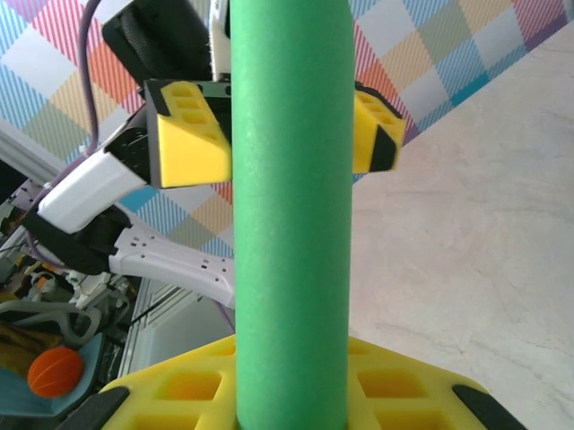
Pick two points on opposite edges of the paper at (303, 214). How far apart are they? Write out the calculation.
Actual size ≈ 1.7 cm
Endpoints: (234, 215), (351, 214)
Apparent size = √((351 − 234)² + (215 − 214)²) = 117 px
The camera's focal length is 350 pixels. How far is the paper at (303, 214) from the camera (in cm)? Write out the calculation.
Distance from the camera = focal length × actual size ÷ apparent size = 350 × 1.7 ÷ 117 = 5.1 cm
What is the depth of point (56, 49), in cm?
61.0
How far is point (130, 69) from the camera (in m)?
0.279
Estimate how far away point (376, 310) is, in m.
0.532
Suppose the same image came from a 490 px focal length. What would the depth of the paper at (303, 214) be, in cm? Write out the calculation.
Distance from the camera = focal length × actual size ÷ apparent size = 490 × 1.7 ÷ 117 = 7.1 cm
